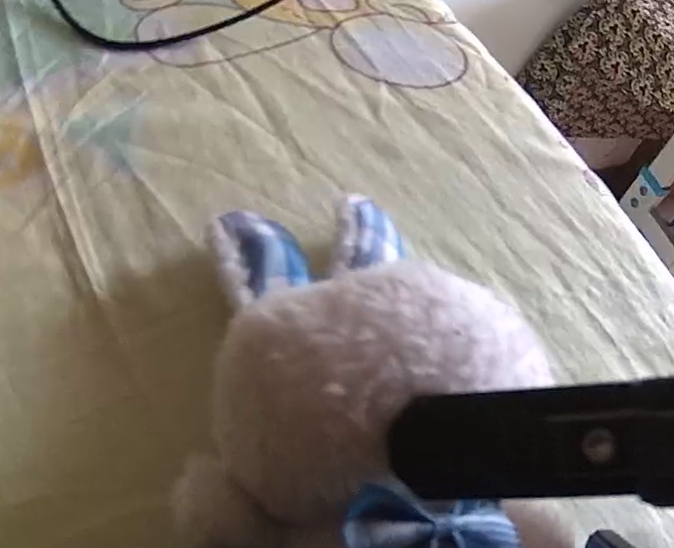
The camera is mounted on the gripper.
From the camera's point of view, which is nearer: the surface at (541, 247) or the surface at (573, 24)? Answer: The surface at (541, 247).
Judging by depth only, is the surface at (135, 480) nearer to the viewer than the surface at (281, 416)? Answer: No.
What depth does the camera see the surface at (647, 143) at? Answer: 43 in.
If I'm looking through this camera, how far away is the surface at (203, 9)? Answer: 11 in.
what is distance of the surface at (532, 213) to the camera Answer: 9 in.
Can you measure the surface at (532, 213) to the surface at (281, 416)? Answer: 6 in.
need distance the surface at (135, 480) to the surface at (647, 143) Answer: 46 in.
